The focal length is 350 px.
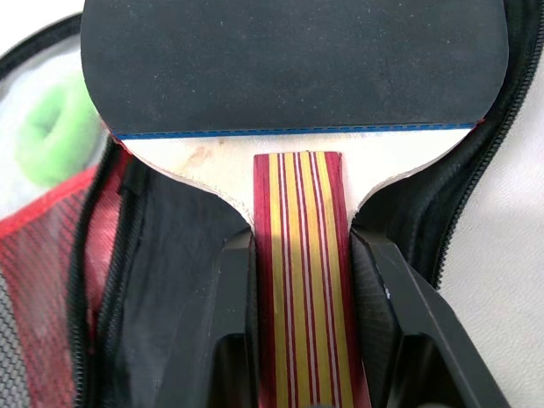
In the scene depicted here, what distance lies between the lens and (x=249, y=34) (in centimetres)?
11.3

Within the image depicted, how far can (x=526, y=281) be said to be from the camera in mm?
109

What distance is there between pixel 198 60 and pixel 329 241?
7.5 cm

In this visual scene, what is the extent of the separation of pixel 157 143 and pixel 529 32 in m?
0.14

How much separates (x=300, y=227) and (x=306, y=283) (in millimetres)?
13

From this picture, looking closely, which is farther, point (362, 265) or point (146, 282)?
point (146, 282)

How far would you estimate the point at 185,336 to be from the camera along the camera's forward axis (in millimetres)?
60

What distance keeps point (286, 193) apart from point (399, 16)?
6.7cm

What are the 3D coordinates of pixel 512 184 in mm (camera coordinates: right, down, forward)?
(83, -7, 119)

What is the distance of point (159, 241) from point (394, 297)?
0.317 ft

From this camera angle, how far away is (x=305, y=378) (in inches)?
3.03

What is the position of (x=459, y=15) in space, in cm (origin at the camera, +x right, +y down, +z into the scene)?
(6.0, -6.0, 11.0)

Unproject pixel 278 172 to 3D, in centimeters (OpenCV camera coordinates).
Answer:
(0.2, -0.9, 9.7)

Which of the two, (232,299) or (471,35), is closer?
(232,299)

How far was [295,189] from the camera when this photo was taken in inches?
3.57

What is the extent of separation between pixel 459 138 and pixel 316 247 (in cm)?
5.9

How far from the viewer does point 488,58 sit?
0.359 feet

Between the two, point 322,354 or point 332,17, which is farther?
point 332,17

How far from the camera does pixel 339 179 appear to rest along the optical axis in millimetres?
90

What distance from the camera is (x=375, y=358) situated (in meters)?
0.07

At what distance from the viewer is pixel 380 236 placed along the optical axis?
8.2cm
